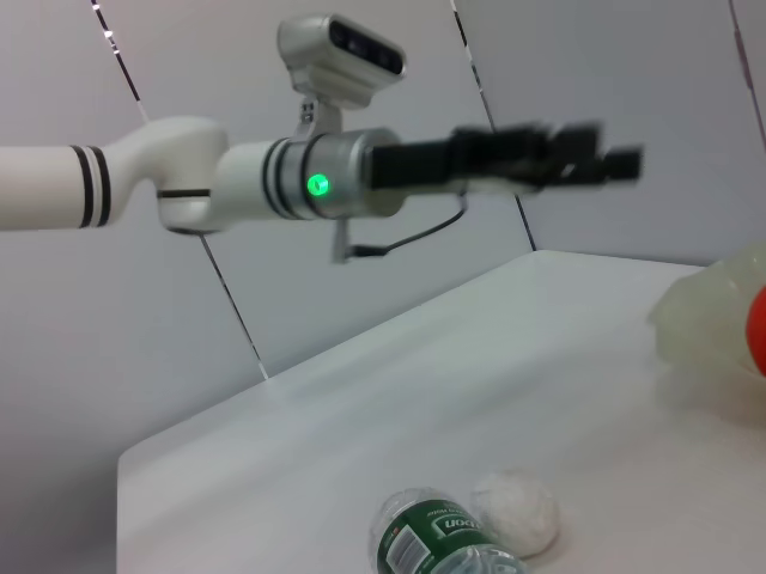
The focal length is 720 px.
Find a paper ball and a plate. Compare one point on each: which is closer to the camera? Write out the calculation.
Paper ball: pixel (516, 512), depth: about 41.6 cm
Plate: pixel (706, 324), depth: about 52.3 cm
Comparison: 41.6 < 52.3
Closer: paper ball
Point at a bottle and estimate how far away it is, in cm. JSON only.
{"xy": [449, 543], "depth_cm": 35.0}
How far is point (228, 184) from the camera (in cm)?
50.9
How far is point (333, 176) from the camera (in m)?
0.459
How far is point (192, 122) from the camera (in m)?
0.533
